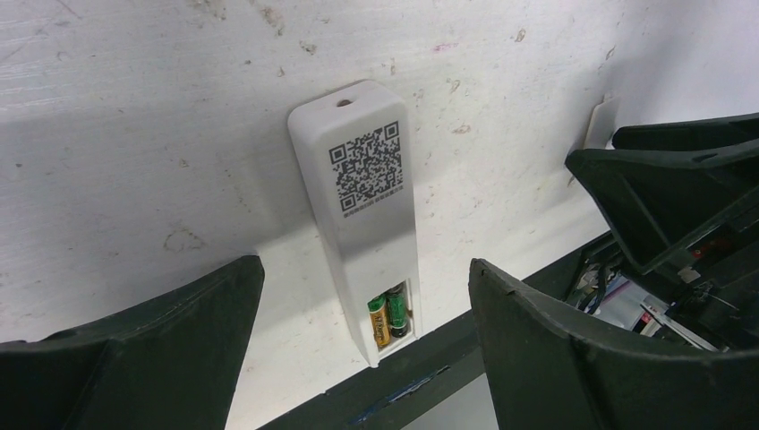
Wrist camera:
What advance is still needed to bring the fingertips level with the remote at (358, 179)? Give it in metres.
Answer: 0.010 meters
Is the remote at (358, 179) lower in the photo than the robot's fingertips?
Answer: no
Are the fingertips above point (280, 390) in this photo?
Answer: yes
